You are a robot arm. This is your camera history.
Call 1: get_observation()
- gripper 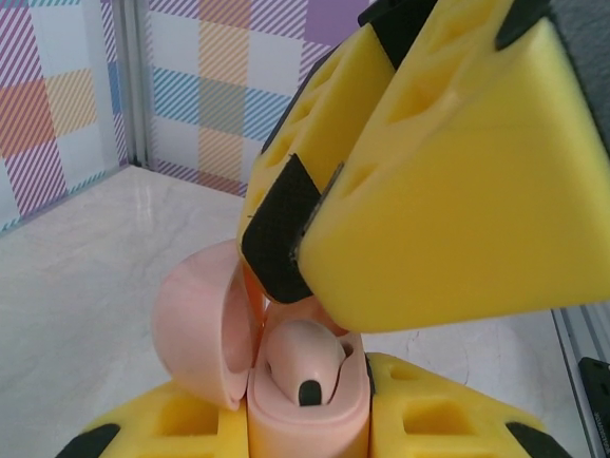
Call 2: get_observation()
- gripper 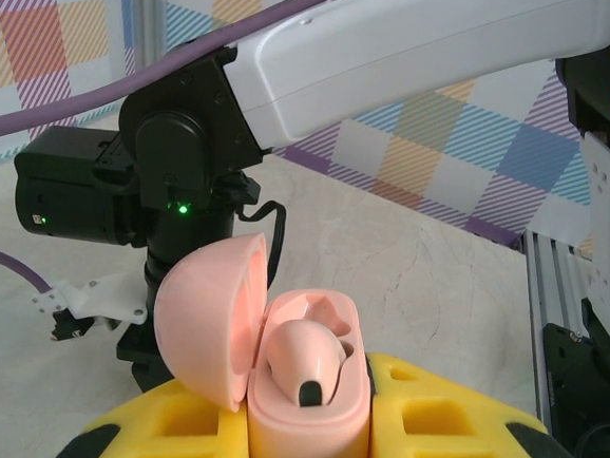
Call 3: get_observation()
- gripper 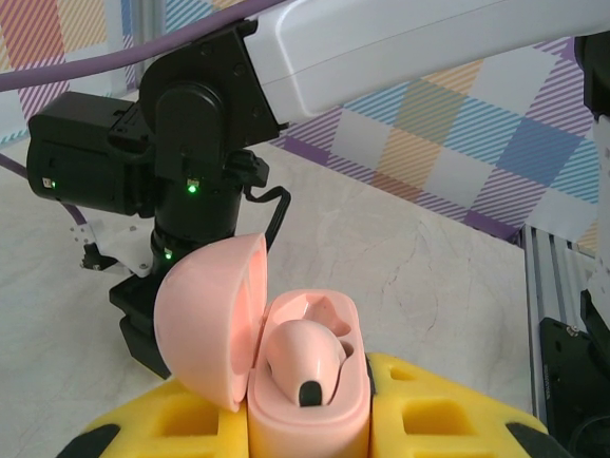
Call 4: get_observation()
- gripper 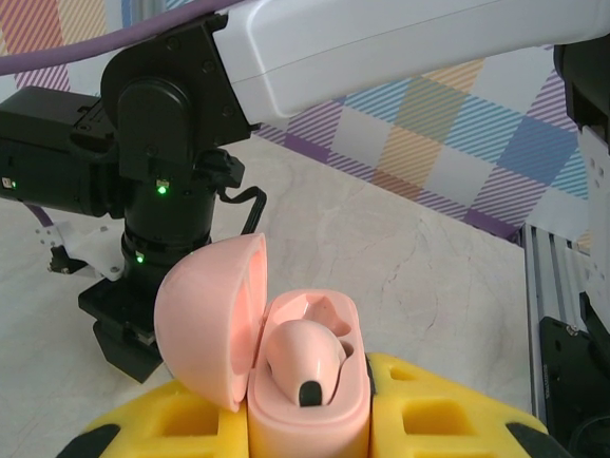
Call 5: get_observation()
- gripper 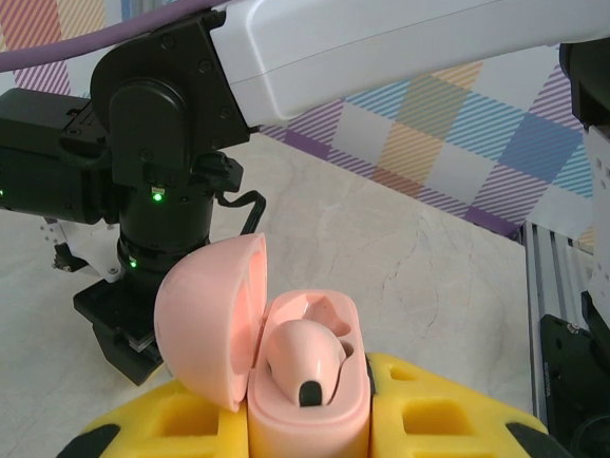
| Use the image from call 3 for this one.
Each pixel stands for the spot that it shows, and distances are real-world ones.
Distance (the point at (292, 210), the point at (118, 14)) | 45.6 centimeters |
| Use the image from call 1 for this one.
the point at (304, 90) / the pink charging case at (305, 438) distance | 8.0 centimeters |
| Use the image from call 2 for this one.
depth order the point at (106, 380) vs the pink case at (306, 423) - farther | the point at (106, 380) |
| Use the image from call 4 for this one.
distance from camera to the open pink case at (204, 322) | 6.7 centimeters |
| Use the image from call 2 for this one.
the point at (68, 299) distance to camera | 28.7 centimeters |
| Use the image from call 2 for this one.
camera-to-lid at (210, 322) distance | 6.0 centimeters |
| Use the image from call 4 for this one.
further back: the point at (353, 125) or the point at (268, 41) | the point at (353, 125) |
